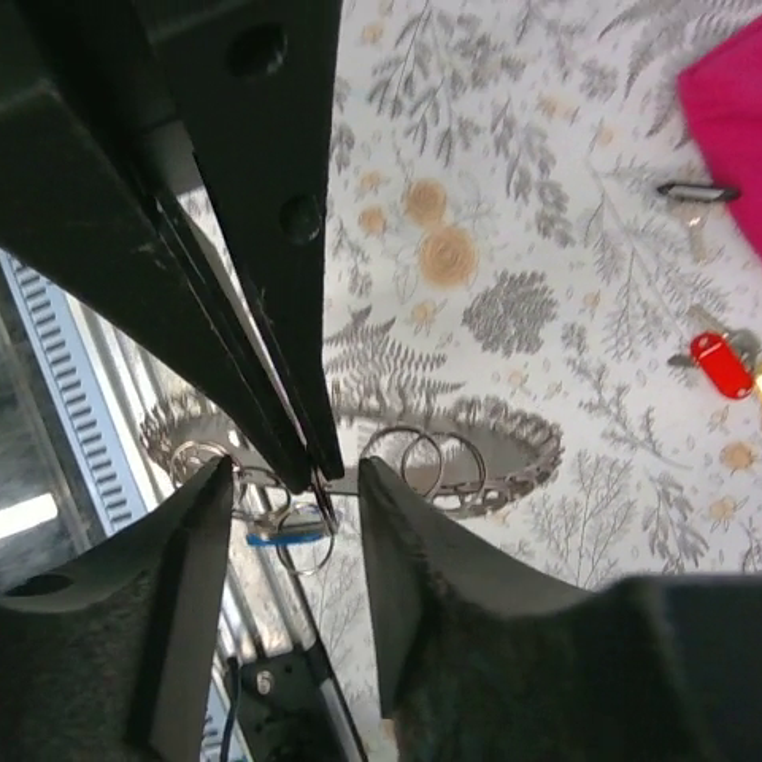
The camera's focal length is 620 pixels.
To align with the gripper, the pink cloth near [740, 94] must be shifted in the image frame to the left.
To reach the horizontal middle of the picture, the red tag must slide left.
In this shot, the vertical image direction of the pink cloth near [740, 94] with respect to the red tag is up.
